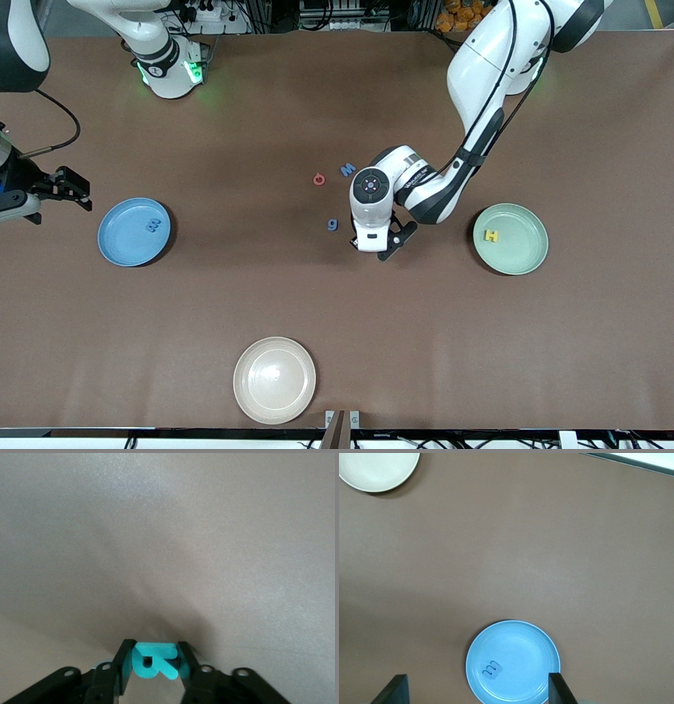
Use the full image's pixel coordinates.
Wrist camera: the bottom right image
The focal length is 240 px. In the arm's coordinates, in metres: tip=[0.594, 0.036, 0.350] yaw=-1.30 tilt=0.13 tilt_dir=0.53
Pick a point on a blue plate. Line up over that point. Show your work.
Blue plate: pixel (524, 688)
Going straight down, the gripper lands at: (494, 620)
Gap right in the picture ≈ 0.062 m
Gap up in the picture ≈ -0.148 m
Picture right, in the arm's axes = (cos(yaw), sin(yaw)) = (cos(-1.30), sin(-1.30)) = (0.267, -0.964)
Picture up, in the arm's axes = (-sin(yaw), cos(yaw)) = (0.964, 0.267)
Move = gap right × picture right + gap up × picture up = 0.062 × (0.267, -0.964) + (-0.148) × (0.964, 0.267) = (-0.126, -0.099) m
Target = tip + move = (0.594, 0.036) + (-0.126, -0.099) = (0.468, -0.063) m
Length of the move = √((-0.126)² + (-0.099)²) = 0.160 m
Lined up already (within 0.02 m)? 0.160 ≥ 0.02, so no
